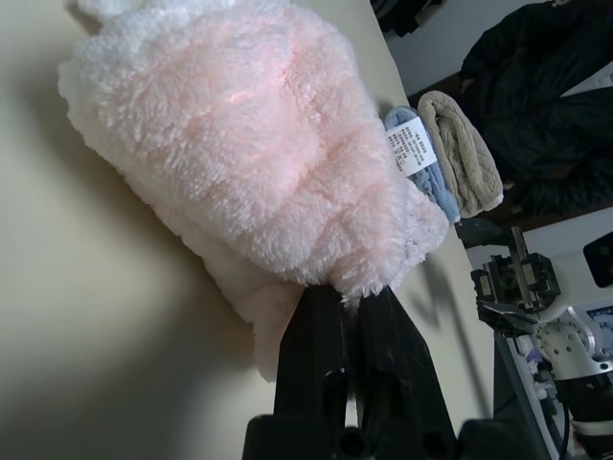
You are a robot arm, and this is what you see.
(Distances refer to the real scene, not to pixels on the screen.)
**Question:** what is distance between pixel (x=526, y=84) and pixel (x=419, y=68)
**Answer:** Pixel (x=526, y=84) and pixel (x=419, y=68) are 84.6 centimeters apart.

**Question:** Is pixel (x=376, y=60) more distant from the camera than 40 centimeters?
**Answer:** Yes

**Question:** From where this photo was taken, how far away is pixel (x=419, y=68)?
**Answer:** Along the camera's viewing axis, pixel (x=419, y=68) is 177.3 centimeters out.

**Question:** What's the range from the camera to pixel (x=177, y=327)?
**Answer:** The camera sees pixel (x=177, y=327) at a depth of 11.7 centimeters.

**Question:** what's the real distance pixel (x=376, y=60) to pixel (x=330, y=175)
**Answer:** The estimated distance from pixel (x=330, y=175) to pixel (x=376, y=60) is 59.2 centimeters.

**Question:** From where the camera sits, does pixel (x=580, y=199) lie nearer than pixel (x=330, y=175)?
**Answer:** No

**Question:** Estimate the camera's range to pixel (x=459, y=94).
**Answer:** From where the picture was taken, pixel (x=459, y=94) is about 111.7 centimeters away.

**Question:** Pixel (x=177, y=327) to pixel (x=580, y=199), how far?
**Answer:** The 3D distance between pixel (x=177, y=327) and pixel (x=580, y=199) comes to 135.2 centimeters.

